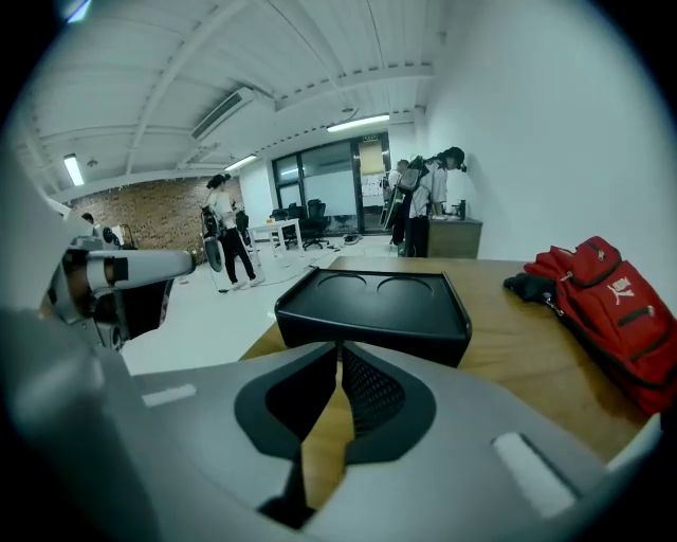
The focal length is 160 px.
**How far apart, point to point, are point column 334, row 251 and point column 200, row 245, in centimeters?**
380.7 centimeters

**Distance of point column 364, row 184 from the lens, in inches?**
141.2 inches

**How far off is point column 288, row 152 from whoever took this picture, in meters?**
3.734 meters

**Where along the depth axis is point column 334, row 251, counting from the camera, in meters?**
3.020 meters

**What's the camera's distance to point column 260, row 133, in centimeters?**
267.4 centimeters

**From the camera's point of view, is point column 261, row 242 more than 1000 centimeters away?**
no

